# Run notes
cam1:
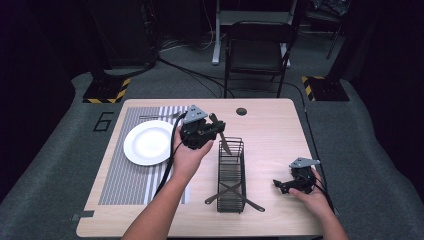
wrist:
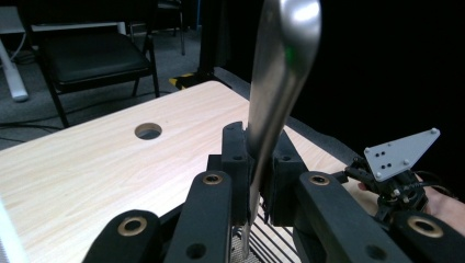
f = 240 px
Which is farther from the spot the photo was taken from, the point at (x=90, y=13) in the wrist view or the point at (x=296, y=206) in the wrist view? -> point at (x=90, y=13) in the wrist view
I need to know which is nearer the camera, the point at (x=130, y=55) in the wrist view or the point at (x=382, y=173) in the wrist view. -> point at (x=382, y=173) in the wrist view
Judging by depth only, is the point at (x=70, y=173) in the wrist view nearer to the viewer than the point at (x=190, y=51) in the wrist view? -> Yes
